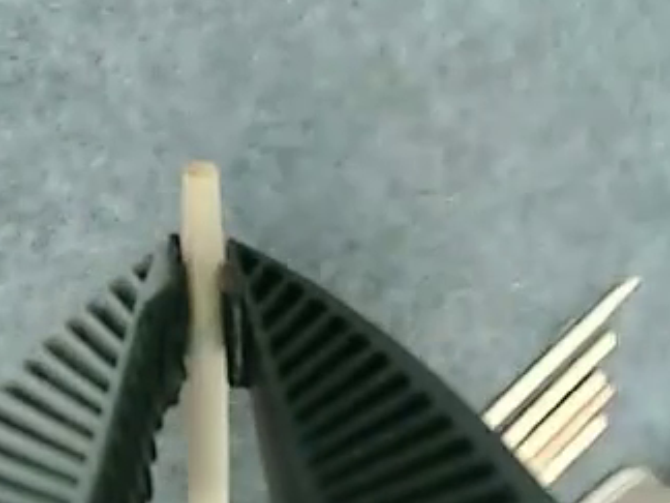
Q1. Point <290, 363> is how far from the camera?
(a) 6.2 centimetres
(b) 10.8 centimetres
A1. (b) 10.8 centimetres

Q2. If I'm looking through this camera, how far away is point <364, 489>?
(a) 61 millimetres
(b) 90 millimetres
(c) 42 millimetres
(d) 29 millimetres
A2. (b) 90 millimetres

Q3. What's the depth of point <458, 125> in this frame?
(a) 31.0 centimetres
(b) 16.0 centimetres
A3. (a) 31.0 centimetres

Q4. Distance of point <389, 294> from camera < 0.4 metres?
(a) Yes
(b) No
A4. (a) Yes

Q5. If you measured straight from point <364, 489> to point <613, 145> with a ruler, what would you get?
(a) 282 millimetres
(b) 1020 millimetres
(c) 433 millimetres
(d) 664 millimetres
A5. (a) 282 millimetres

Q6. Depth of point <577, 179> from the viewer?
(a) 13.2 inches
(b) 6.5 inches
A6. (a) 13.2 inches

